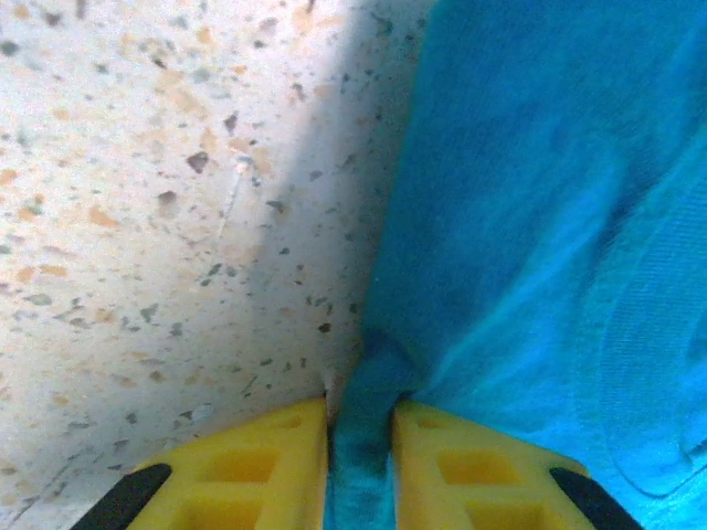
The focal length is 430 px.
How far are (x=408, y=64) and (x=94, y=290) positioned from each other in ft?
0.190

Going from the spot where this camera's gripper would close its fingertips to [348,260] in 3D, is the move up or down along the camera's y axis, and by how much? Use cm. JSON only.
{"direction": "up", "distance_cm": 3.5}

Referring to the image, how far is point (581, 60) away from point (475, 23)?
22mm

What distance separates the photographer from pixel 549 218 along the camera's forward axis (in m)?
0.081

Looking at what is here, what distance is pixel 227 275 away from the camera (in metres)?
0.069

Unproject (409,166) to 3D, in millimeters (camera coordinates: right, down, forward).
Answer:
(9, -16, 72)

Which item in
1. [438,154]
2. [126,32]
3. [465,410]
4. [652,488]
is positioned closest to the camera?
[126,32]

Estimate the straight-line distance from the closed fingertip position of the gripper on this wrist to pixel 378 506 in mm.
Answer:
20

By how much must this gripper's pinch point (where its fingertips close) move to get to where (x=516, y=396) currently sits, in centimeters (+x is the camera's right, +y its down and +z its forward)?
(3.7, -0.3, 0.8)

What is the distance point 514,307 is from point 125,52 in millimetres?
79

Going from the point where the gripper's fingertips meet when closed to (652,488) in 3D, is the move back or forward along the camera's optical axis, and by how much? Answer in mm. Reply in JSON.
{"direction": "forward", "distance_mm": 51}

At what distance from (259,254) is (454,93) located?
0.040 metres

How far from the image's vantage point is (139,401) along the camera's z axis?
2.87 inches

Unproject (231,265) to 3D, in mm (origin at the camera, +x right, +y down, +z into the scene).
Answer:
(-19, 0, 69)

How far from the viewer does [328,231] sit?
0.073 metres

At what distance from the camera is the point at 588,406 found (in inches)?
4.42

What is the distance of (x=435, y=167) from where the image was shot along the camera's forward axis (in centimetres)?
7.2

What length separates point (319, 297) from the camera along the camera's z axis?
7.8 centimetres

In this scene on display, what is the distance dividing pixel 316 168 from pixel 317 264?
0.017 metres

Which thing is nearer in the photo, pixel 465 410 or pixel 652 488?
pixel 465 410

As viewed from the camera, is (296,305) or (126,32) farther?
(296,305)

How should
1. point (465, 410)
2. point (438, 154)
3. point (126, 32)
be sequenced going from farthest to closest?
point (465, 410) → point (438, 154) → point (126, 32)

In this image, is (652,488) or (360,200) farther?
(652,488)

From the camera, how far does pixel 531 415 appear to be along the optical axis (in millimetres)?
106

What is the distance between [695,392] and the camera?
0.423 feet

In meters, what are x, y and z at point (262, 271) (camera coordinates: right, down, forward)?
(-0.015, 0.001, 0.071)

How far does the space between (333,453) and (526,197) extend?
0.063 metres
